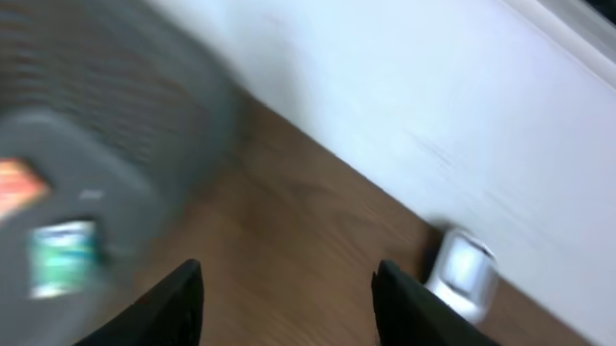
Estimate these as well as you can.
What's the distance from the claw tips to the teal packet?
36.0 centimetres
